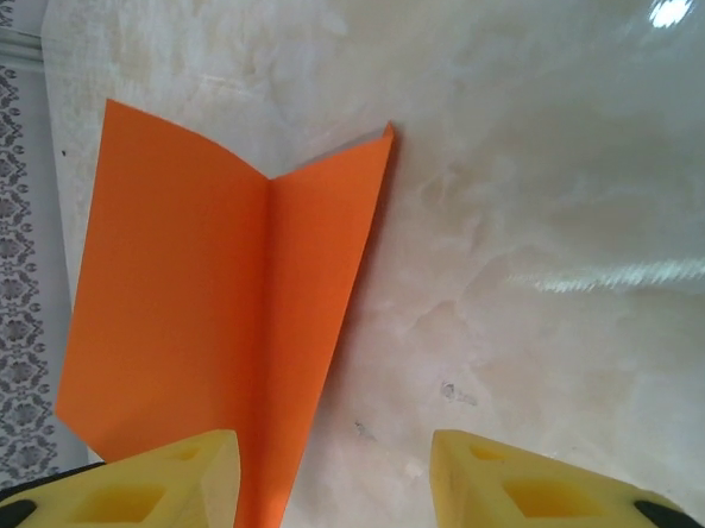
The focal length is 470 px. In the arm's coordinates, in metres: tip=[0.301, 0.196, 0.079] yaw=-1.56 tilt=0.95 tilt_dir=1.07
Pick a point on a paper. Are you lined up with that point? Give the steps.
Paper: at (220, 269)
Where the gripper would land if lowered straight down: (516, 388)
Gap right in the image ≈ -0.099 m
Gap up in the image ≈ 0.035 m
Image right, in the arm's axes = (cos(yaw), sin(yaw)) = (cos(-1.56), sin(-1.56)) = (0.011, -1.000)
Image up, in the arm's axes = (-sin(yaw), cos(yaw)) = (1.000, 0.011)
Move = gap right × image right + gap up × image up = -0.099 × (0.011, -1.000) + 0.035 × (1.000, 0.011) = (0.034, 0.099) m
Target = tip + move = (0.301, 0.196) + (0.034, 0.099) = (0.335, 0.295) m
Distance to move = √(0.034² + 0.099²) = 0.105 m
Lined up (within 0.02 m)? 0.105 ≥ 0.02, so no
